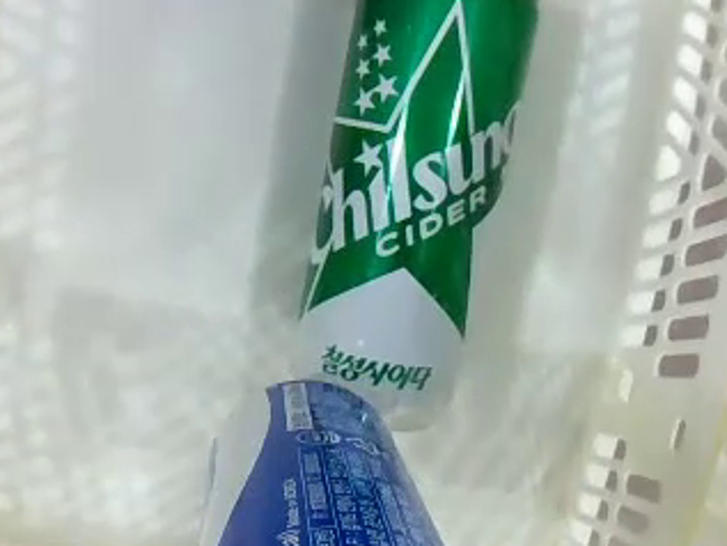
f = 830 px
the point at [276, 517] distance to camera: 13 cm
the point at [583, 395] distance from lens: 29 cm
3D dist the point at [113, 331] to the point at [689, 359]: 19 cm
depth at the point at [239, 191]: 27 cm
